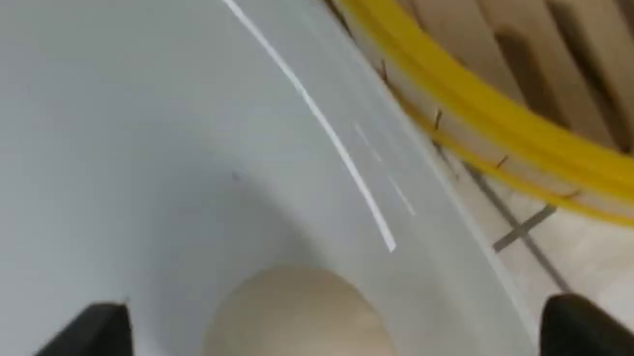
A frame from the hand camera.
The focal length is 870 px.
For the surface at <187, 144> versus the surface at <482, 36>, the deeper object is the surface at <187, 144>.
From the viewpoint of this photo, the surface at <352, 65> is 243mm away.
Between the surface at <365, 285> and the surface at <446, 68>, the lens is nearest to the surface at <446, 68>.
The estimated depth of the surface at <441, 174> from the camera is 237mm.
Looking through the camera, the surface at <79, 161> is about 261mm away.
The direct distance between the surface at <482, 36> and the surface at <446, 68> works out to 29mm.
